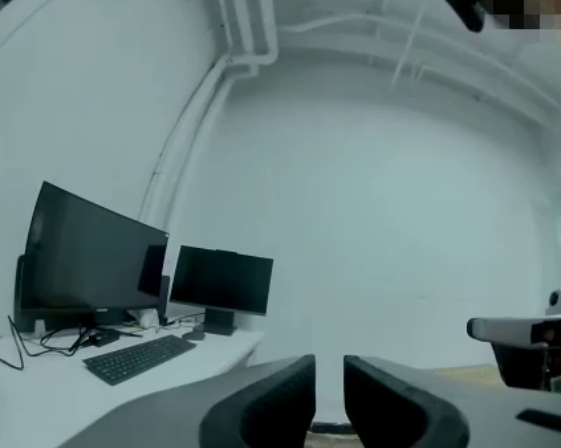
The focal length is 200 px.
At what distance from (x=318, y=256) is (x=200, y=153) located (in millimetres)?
1120

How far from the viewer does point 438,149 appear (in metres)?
1.473

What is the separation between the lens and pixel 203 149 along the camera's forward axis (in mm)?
1493

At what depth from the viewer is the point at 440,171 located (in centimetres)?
139.3

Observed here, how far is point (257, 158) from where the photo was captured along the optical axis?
5.264ft

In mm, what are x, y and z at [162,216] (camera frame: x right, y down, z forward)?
(-746, -64, 1243)

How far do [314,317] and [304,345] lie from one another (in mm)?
197

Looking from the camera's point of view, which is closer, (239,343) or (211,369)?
(211,369)

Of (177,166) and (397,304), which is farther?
(177,166)

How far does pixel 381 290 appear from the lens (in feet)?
3.806

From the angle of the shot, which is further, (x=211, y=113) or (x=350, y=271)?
(x=211, y=113)

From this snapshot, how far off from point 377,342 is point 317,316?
0.450 metres

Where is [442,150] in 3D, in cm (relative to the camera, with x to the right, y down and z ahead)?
(143.3, -75.9, 146.4)

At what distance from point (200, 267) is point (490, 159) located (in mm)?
2759

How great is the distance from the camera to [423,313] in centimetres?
105.8

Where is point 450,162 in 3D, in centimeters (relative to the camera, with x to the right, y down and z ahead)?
(148.6, -64.1, 141.6)

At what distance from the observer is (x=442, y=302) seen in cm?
105.5

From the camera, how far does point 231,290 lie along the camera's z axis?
1.064 metres

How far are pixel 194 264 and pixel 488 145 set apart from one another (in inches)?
116.20

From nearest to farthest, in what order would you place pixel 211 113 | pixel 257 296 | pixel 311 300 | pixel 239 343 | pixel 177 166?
pixel 239 343 < pixel 257 296 < pixel 311 300 < pixel 177 166 < pixel 211 113

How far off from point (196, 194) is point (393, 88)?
2.166m

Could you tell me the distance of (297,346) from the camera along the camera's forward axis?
3.685ft

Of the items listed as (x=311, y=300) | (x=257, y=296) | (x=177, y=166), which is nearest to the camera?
(x=257, y=296)
